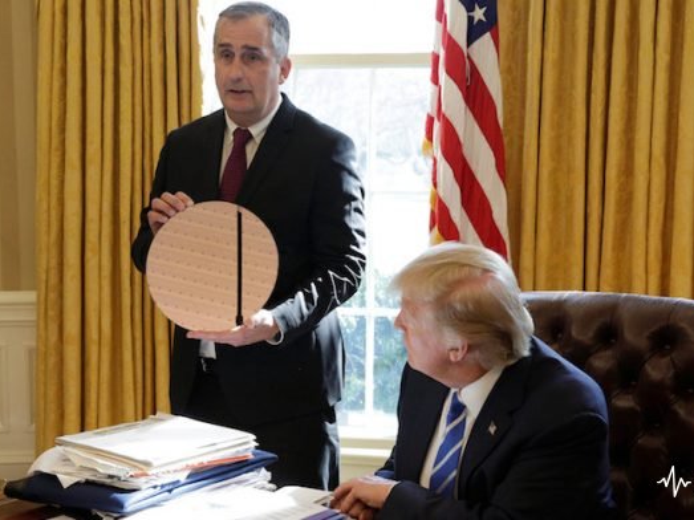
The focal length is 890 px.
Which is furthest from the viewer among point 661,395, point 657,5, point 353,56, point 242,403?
point 353,56

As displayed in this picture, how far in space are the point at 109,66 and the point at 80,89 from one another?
0.45 ft

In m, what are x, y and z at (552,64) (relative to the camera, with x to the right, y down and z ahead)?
(0.65, -0.62, 2.81)

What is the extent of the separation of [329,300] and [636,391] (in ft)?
2.14

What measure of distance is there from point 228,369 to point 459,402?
62cm

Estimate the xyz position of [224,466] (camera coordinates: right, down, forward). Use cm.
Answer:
(-20, 34, 149)

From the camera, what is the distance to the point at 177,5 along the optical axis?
10.2ft

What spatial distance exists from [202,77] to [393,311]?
113cm

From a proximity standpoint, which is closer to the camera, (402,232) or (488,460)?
(488,460)

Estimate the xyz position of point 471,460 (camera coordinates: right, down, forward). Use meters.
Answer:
(0.20, 0.32, 1.42)

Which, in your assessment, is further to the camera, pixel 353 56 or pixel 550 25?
pixel 353 56

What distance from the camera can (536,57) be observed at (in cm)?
284

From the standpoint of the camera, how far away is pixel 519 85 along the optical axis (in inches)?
115

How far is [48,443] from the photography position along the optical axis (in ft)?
11.0

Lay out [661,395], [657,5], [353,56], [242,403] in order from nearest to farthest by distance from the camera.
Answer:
1. [661,395]
2. [242,403]
3. [657,5]
4. [353,56]

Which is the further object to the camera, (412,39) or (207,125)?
(412,39)

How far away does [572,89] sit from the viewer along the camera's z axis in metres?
2.82

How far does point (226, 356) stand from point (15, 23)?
206 cm

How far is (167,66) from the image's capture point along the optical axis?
3.12 metres

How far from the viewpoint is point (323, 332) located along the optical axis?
81.7 inches

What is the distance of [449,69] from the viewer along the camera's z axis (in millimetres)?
2761

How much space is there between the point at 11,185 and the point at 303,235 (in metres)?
1.89

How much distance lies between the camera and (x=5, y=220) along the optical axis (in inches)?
137
